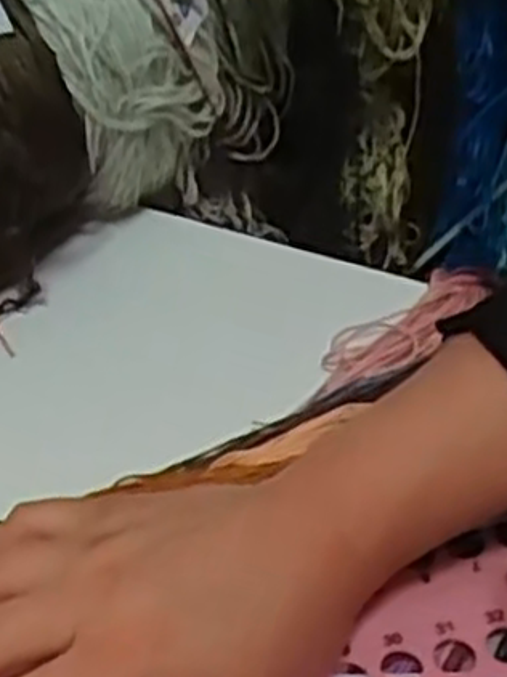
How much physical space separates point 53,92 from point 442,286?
0.514 ft

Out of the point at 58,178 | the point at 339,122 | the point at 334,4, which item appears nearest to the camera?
the point at 58,178

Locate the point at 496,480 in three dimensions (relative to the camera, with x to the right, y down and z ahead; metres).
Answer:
(0.066, 0.039, 0.289)

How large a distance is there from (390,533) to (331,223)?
27.6 cm

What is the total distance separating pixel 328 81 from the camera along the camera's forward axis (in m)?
0.50

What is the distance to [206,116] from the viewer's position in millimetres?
423

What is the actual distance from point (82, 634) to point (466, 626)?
0.12 metres

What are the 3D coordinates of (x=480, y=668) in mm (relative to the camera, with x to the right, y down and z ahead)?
(66, 95, 301)

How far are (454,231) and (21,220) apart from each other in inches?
14.00

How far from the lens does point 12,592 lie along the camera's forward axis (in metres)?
0.29

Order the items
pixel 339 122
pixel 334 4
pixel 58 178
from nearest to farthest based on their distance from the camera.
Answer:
pixel 58 178 < pixel 334 4 < pixel 339 122

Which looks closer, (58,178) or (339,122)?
(58,178)

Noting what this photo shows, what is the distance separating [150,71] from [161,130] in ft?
0.08

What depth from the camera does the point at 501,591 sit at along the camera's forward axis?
316mm

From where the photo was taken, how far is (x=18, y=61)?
37.9 cm

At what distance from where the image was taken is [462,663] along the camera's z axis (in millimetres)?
304

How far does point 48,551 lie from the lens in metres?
0.29

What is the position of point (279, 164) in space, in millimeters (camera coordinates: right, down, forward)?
(11, -77, 498)

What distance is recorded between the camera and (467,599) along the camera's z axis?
0.32 metres

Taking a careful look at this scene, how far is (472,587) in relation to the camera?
317 mm

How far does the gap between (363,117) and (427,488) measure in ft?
0.96
